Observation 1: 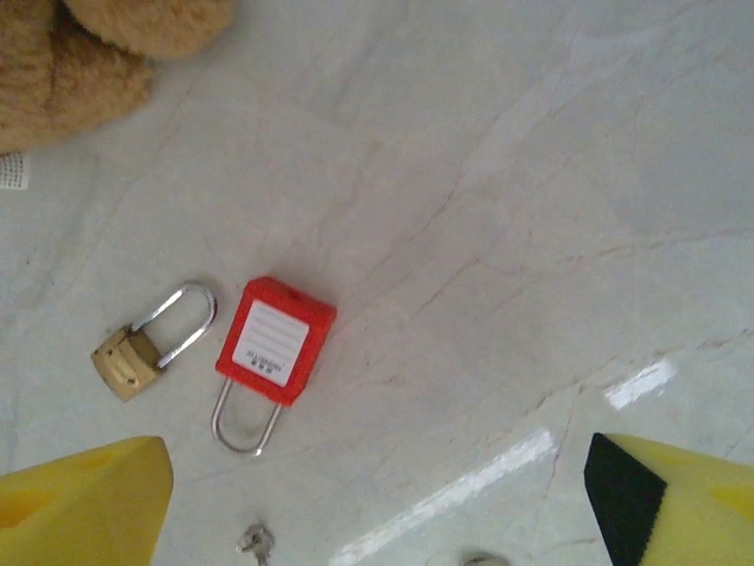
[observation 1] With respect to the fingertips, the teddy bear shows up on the left side of the frame.
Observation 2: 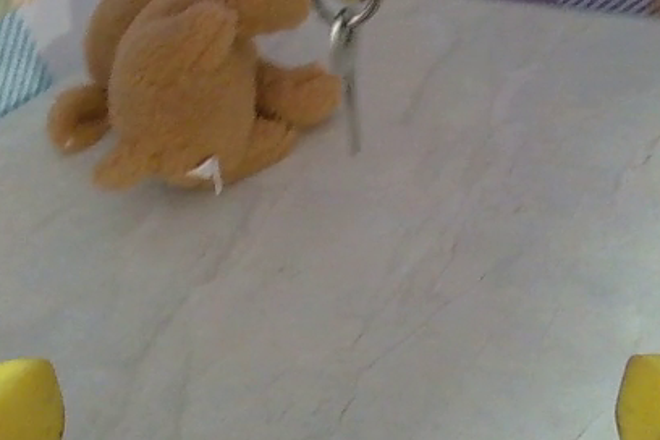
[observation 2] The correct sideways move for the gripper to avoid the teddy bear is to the right.
